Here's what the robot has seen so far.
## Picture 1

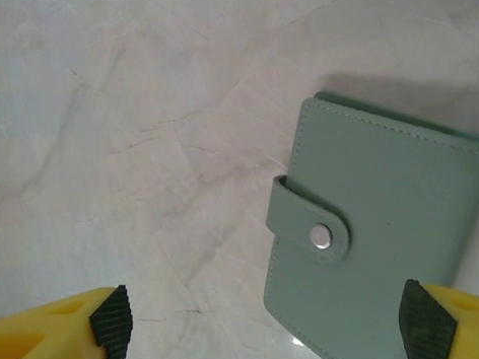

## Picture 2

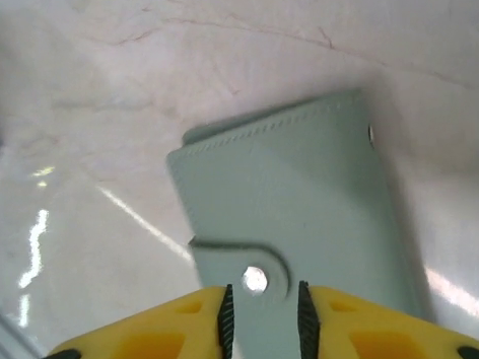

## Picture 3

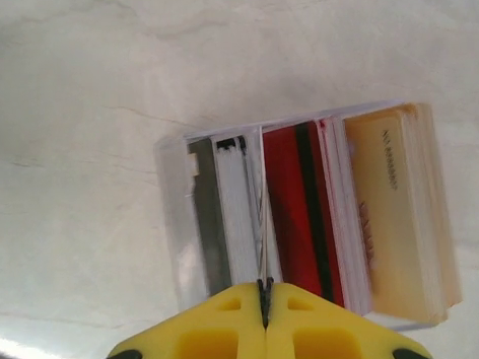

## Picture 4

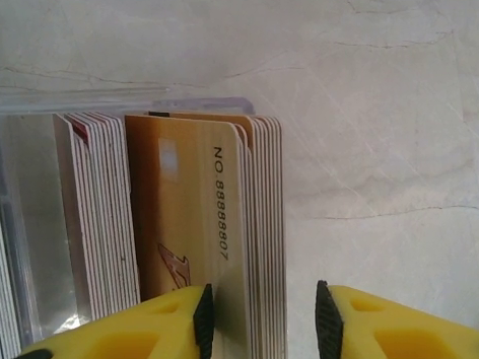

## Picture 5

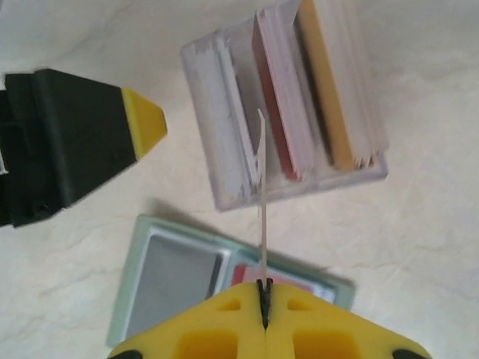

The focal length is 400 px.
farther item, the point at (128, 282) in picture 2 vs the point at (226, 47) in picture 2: point at (128, 282) in picture 2
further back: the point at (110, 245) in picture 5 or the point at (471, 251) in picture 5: point at (110, 245) in picture 5
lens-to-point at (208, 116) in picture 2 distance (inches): 6.1
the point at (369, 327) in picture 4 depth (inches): 2.8
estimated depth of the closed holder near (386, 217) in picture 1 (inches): 5.7
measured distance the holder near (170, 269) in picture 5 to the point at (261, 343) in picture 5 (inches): 9.3
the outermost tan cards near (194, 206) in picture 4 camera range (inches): 3.9
